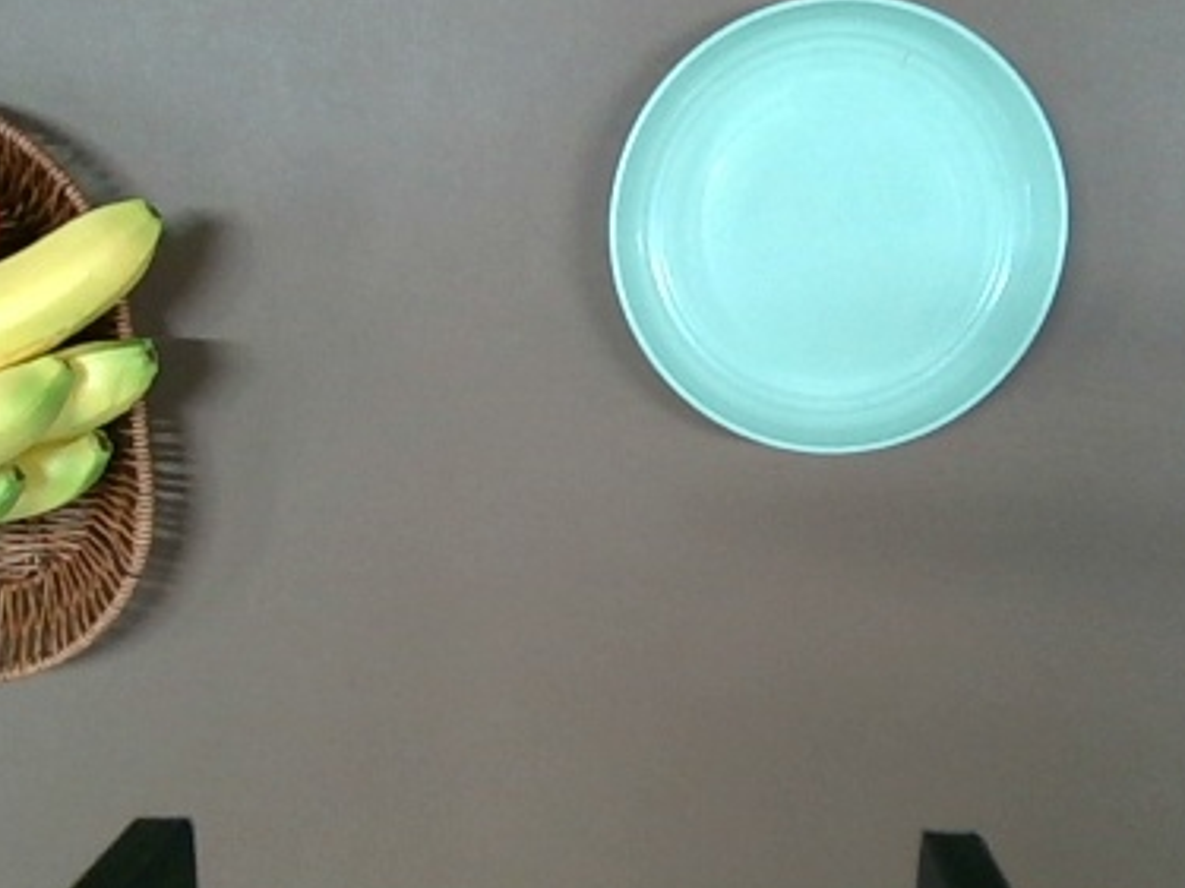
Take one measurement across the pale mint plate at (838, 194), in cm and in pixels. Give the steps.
True size ≈ 19.8 cm
Opposite edges: (611, 222), (1066, 222)
Size in the image = 1066 - 611 = 455 px
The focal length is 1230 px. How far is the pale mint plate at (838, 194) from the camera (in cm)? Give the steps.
Depth = focal length × true size / size in the image = 1230 × 19.8 / 455 = 53.5 cm
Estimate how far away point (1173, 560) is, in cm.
58.6
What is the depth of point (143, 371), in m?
0.535
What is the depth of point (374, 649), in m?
0.615
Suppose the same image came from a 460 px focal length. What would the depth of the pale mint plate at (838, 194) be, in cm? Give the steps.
Depth = focal length × true size / size in the image = 460 × 19.8 / 455 = 20.0 cm
